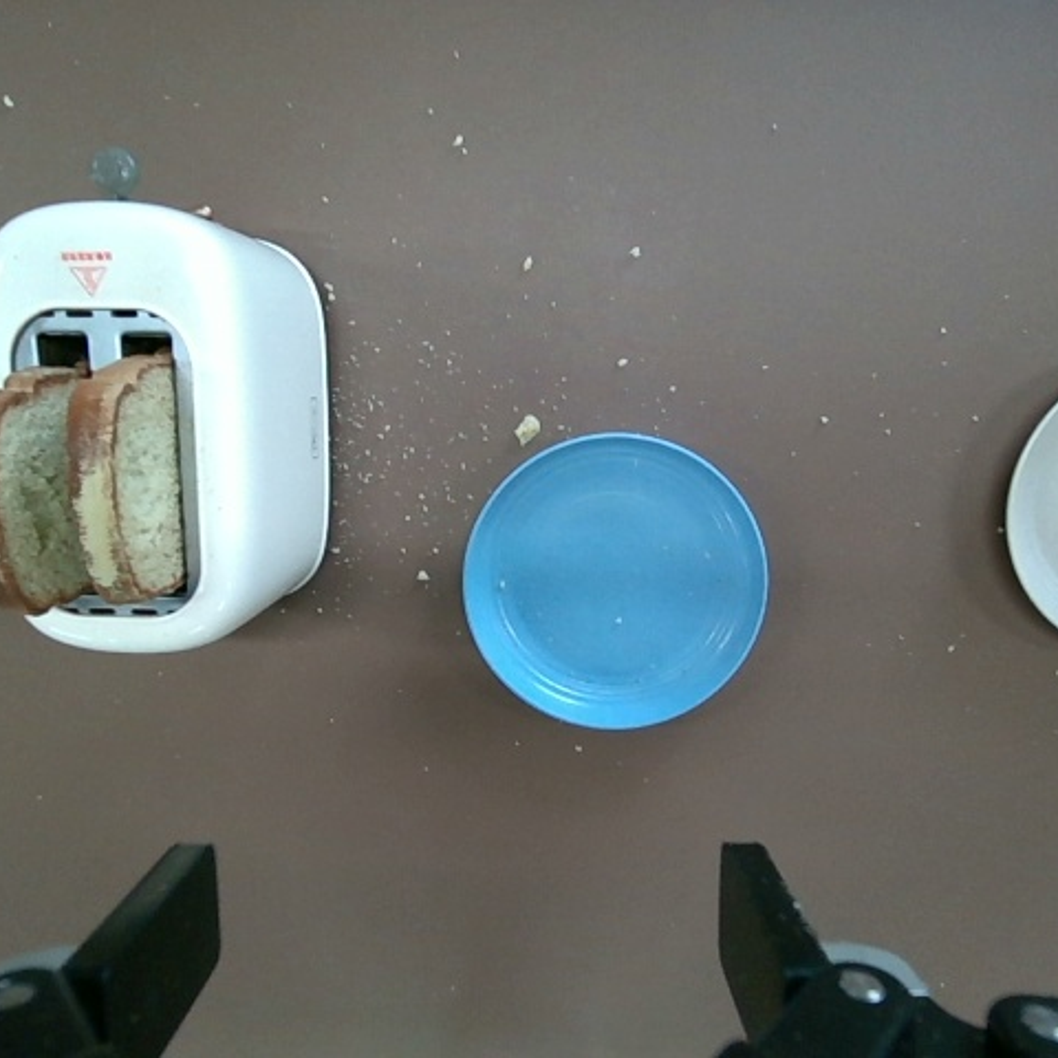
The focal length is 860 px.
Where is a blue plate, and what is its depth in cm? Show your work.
Position in the image: (618, 556)
Endpoints: (463, 581), (765, 581)
Size in the image = 765 - 463 = 302 px
Physical size: about 19.6 cm
Distance from the camera = focal length * physical size / size in the image = 860 * 19.6 / 302 = 55.8 cm
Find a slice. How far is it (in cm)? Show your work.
Position in the image: (124, 441)
Endpoints: (118, 363), (133, 600)
Size in the image = sqrt((133 - 118)^2 + (600 - 363)^2) = 237 px
Physical size: about 10.3 cm
Distance from the camera = focal length * physical size / size in the image = 860 * 10.3 / 237 = 37.4 cm
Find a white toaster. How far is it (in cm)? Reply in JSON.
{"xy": [100, 285], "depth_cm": 39.7}
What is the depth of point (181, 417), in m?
0.408
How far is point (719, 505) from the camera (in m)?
0.552
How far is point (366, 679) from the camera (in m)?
0.598
